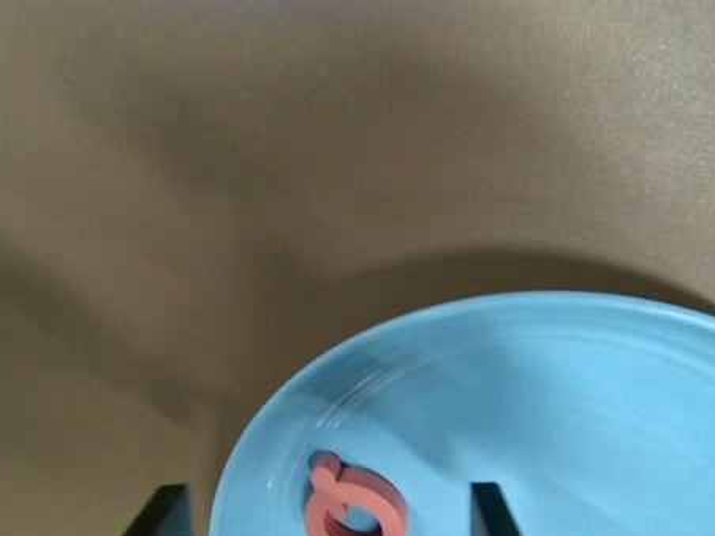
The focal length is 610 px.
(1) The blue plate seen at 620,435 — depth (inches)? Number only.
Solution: 6
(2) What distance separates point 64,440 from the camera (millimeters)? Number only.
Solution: 212
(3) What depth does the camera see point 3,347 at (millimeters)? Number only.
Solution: 206
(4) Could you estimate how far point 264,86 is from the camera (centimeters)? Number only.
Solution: 16
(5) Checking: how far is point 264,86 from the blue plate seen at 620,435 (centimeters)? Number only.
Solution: 13
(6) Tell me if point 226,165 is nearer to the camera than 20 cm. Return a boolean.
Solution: true
